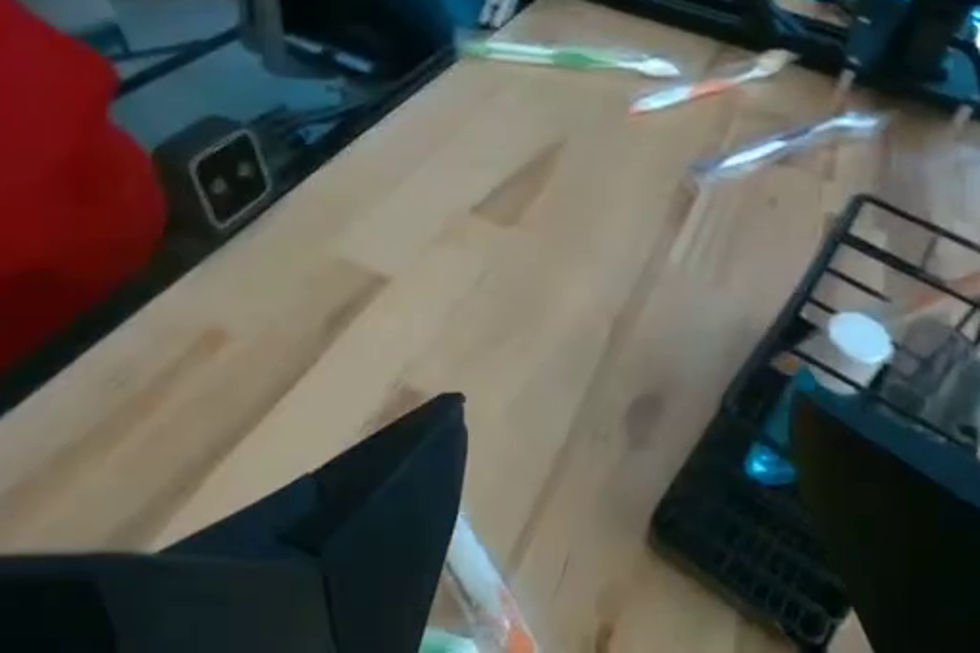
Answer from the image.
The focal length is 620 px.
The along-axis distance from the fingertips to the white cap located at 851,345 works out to 9.9cm.
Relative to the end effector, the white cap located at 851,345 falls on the right.
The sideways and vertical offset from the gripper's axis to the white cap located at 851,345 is 8.2cm to the right and 3.3cm down.
